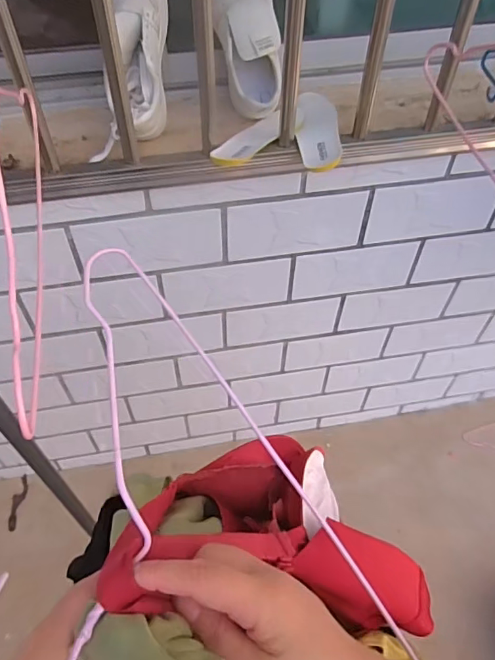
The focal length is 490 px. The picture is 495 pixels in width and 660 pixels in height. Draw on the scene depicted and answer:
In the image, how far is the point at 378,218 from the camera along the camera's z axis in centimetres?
95.8

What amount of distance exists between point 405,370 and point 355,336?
0.891ft

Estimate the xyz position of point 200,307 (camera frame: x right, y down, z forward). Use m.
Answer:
(-0.100, -0.048, 1.050)

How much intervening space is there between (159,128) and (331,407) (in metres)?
1.00

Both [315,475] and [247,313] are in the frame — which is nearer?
[315,475]

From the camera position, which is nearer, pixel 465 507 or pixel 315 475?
pixel 315 475

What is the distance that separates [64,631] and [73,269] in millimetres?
731

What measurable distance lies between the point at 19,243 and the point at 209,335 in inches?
18.16

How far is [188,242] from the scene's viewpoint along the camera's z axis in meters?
0.91

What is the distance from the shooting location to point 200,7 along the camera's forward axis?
621mm

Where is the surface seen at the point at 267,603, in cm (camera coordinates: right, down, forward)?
(1.0, 13.9, 25.0)

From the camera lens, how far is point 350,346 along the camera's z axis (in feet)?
4.21

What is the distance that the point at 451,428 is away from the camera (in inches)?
61.03

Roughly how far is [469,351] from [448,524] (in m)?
0.49

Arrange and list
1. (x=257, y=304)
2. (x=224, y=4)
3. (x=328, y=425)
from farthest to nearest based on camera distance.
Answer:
(x=328, y=425) → (x=257, y=304) → (x=224, y=4)

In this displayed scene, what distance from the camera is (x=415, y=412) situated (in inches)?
64.80

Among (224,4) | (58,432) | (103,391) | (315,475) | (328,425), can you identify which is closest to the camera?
(315,475)

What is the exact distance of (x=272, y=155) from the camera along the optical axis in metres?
0.79

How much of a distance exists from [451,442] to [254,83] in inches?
47.65

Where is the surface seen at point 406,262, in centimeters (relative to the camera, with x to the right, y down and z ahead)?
(34.0, -14.6, 107.3)

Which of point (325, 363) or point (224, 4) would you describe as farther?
point (325, 363)

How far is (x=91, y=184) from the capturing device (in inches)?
31.47

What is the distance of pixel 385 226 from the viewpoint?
0.98 metres
